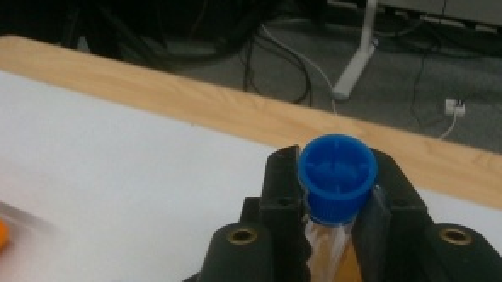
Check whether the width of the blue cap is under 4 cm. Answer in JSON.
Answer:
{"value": true}
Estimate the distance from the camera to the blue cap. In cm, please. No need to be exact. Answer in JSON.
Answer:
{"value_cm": 9}
